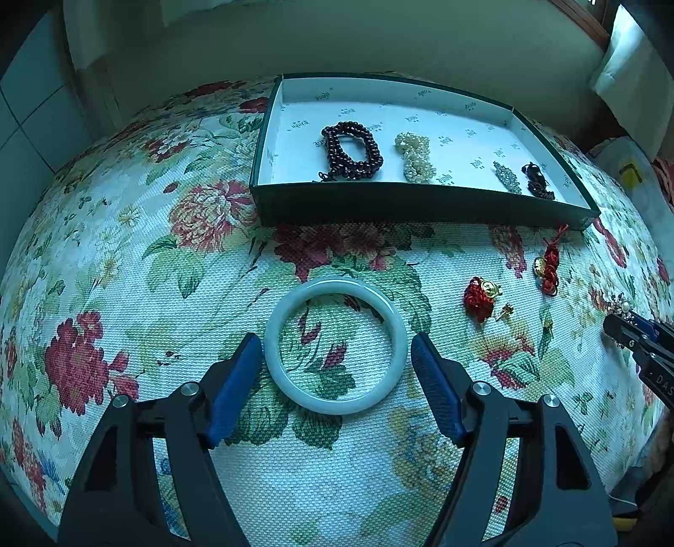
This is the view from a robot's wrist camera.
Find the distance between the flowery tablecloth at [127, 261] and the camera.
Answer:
approximately 14.3 centimetres
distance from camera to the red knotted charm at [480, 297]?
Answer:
approximately 13.0 centimetres
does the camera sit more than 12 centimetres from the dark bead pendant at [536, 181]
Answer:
yes
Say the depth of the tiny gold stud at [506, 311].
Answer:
approximately 13.7 centimetres
